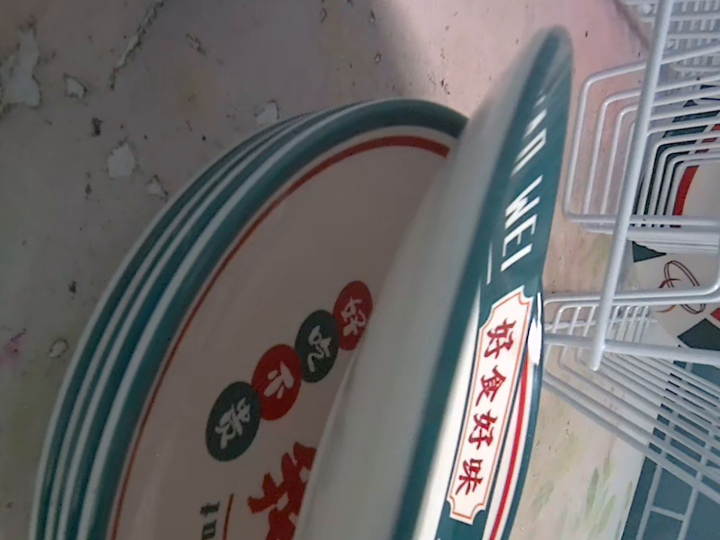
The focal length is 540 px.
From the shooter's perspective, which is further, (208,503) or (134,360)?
(208,503)

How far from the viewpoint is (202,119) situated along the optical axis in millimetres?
143

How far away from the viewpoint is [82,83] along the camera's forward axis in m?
0.118

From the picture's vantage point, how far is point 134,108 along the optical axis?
0.128 metres

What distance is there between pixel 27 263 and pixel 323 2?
11.1cm

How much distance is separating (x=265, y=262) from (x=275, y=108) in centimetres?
6.7

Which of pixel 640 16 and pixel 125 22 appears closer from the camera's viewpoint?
pixel 125 22

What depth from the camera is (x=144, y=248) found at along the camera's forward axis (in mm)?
105

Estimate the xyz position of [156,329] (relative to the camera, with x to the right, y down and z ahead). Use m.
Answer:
(-0.035, 0.010, 0.089)

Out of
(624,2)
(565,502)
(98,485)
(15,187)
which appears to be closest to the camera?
(98,485)

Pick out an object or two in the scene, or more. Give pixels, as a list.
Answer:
- plate [440,448]

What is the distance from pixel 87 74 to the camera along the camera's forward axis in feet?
0.389

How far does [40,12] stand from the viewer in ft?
0.364

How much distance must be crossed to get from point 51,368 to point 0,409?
13 mm

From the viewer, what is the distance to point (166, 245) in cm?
10.1

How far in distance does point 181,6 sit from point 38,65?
0.039 metres

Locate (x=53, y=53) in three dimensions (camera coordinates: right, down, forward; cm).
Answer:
(-6.3, -4.1, 11.3)

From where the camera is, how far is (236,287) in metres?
0.103
